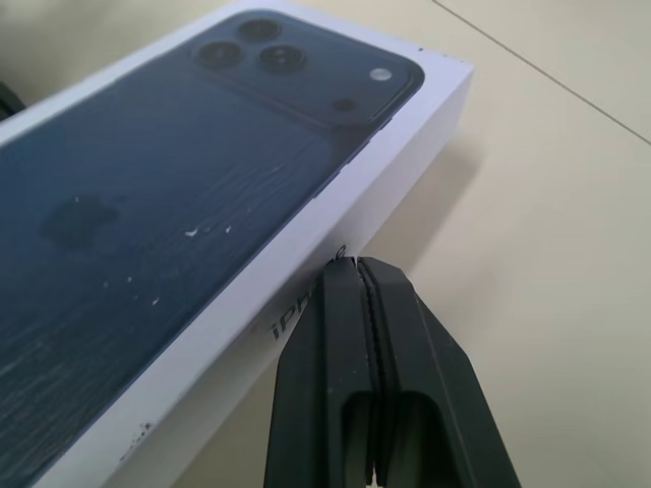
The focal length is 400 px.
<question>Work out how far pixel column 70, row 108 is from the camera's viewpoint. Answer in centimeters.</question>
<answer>Around 11.3 centimeters.</answer>
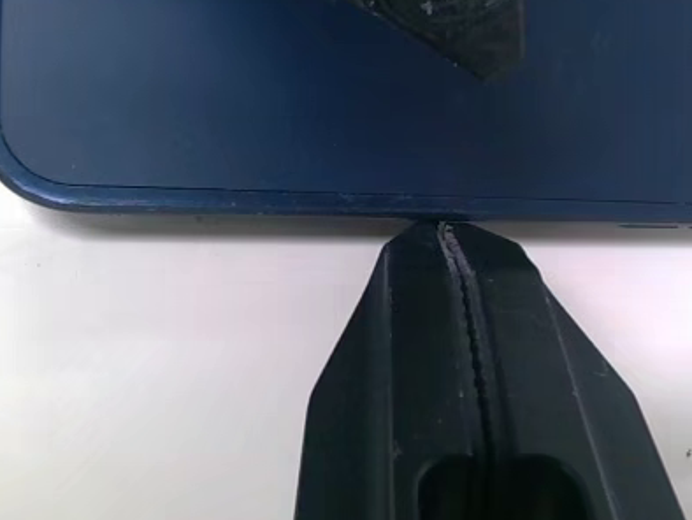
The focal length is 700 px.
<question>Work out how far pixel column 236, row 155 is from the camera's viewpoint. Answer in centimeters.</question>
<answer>Around 8.9 centimeters.</answer>
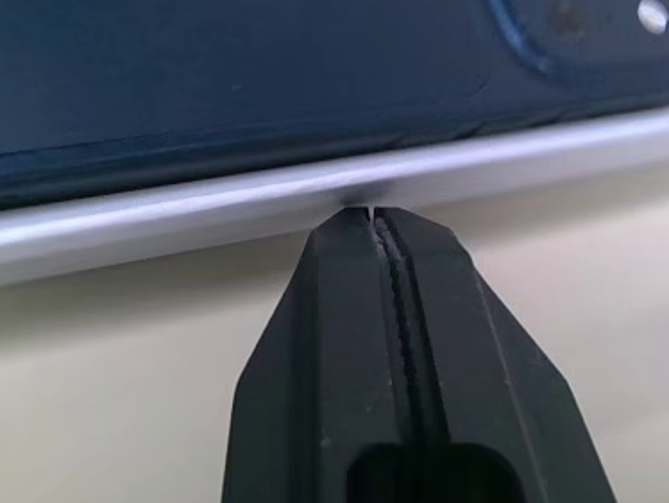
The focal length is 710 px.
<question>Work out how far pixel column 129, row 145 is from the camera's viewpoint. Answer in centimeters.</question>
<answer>Around 8.0 centimeters.</answer>
